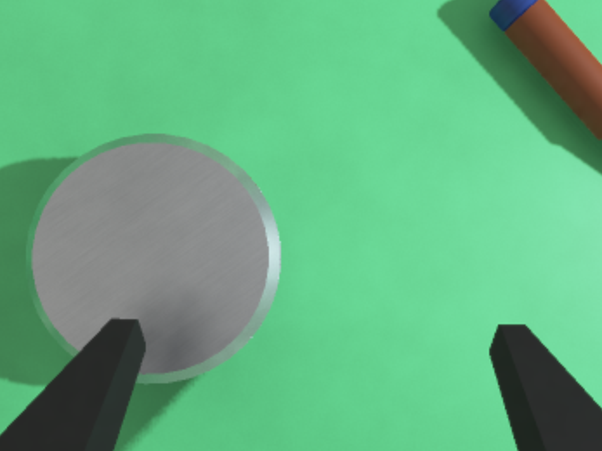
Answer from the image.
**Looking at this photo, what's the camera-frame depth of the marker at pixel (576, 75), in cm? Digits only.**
20.2

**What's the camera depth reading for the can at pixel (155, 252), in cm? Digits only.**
17.1

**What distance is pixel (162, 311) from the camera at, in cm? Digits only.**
17.0

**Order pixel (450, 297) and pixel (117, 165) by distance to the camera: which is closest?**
pixel (117, 165)

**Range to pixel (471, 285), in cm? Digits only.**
21.0

